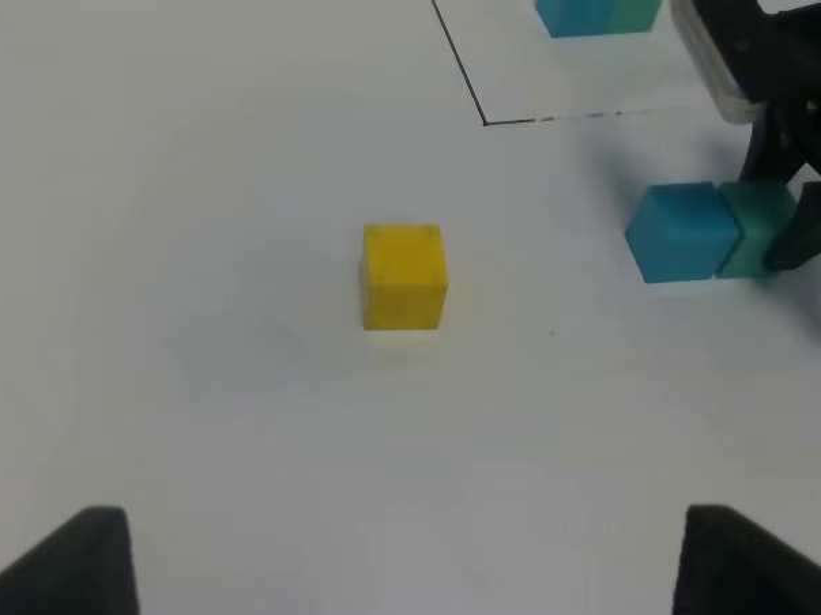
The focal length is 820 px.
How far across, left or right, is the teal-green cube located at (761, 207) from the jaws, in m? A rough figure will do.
right by 0.20 m

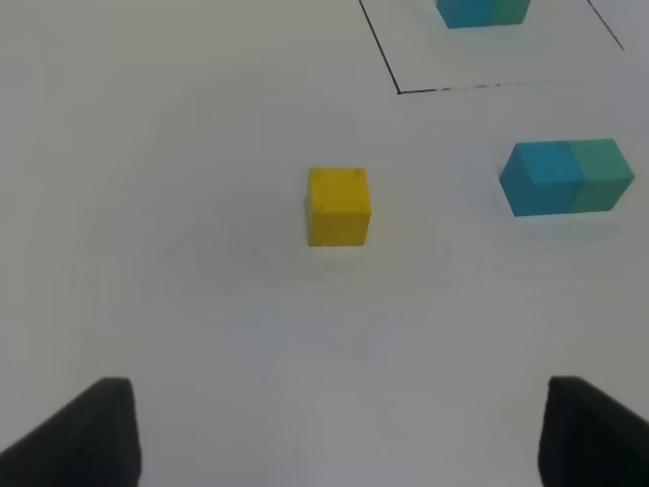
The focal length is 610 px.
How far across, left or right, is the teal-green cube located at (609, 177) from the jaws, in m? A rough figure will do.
right by 0.20 m

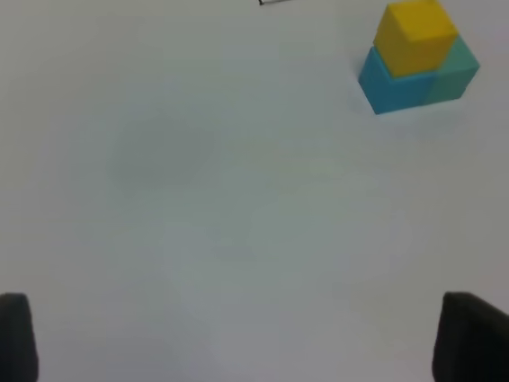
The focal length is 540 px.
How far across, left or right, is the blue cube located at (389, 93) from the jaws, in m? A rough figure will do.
right by 0.13 m

